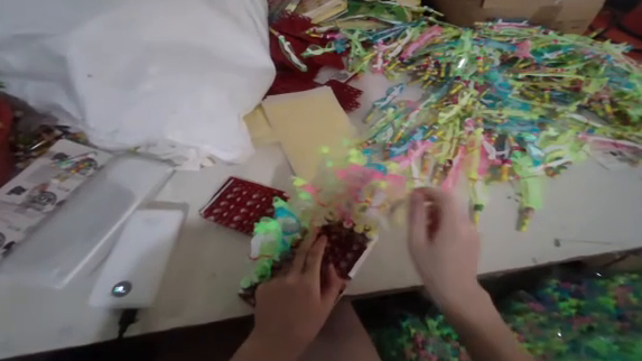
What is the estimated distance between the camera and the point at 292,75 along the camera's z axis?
29.47 inches

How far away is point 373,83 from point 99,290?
0.68 metres

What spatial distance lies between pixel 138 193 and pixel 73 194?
9.1 cm

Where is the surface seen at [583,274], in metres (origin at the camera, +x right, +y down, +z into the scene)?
(0.653, 0.296, 0.962)

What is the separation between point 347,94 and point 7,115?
0.58 meters

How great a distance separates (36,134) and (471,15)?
3.226 feet

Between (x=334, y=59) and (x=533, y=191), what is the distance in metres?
0.56

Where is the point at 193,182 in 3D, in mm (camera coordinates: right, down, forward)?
(-208, 0, 600)

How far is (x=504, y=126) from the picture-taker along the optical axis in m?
0.67

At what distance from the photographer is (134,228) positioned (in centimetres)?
50.7

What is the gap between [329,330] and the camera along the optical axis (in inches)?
20.64

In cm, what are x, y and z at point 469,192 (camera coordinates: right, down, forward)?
(24.9, 2.2, 60.8)

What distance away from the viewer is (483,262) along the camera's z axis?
52.7 centimetres

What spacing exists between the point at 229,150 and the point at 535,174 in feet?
1.72

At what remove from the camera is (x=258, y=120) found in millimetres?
689

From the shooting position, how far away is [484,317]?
0.35 m

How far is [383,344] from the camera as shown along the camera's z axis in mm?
817

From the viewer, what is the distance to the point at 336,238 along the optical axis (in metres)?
0.55
